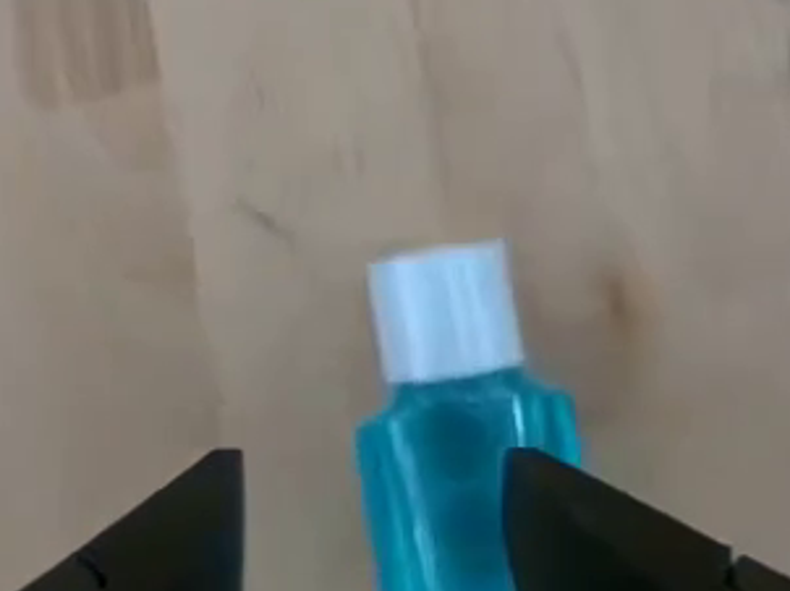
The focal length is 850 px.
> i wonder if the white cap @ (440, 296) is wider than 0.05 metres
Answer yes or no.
No.
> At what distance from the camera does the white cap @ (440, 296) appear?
0.133 metres.
